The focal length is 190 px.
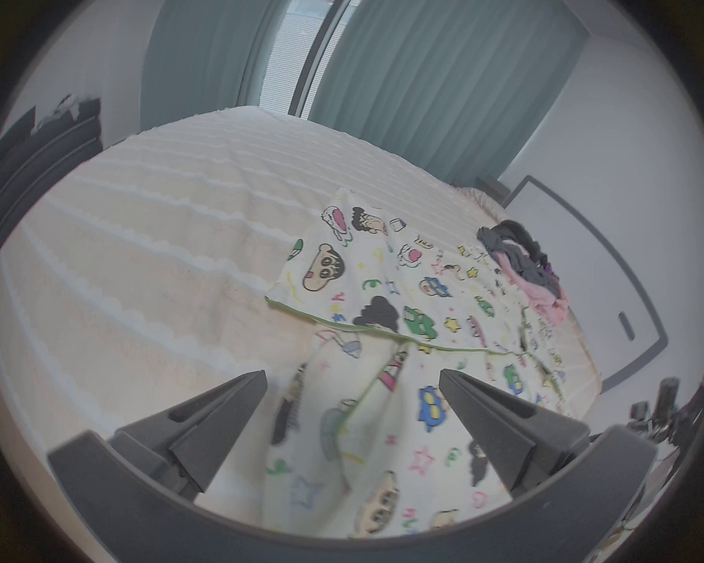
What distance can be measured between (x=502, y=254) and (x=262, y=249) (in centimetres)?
64.4

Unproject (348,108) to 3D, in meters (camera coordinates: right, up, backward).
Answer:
(-0.020, 1.214, -1.045)

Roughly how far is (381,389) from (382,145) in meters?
1.586

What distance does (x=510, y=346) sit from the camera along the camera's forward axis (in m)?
0.245

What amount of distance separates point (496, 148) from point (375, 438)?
6.946ft

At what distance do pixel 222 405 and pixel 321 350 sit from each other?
98mm

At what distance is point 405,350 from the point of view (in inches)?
6.81

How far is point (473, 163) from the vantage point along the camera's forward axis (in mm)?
1344

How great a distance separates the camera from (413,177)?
0.771 meters

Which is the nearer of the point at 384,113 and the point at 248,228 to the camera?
the point at 248,228

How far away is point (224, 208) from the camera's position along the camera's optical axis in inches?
8.22

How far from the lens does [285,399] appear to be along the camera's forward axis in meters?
0.114

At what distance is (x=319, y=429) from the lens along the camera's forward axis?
10.8cm

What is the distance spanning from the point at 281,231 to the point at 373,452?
0.783 feet

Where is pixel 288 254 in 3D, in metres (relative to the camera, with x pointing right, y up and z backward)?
(-0.069, 0.030, -0.203)

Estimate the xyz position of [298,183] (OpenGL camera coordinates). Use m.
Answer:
(-0.096, 0.179, -0.318)

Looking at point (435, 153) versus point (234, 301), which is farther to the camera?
point (435, 153)

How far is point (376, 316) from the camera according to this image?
0.585ft

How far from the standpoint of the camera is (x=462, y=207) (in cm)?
81.0

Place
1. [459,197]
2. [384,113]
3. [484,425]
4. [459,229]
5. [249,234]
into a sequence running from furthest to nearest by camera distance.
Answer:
[384,113] → [459,197] → [459,229] → [249,234] → [484,425]

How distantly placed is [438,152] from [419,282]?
1568mm

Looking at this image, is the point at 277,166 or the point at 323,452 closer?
the point at 323,452

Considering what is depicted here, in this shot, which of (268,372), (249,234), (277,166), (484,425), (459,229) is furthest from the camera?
(459,229)
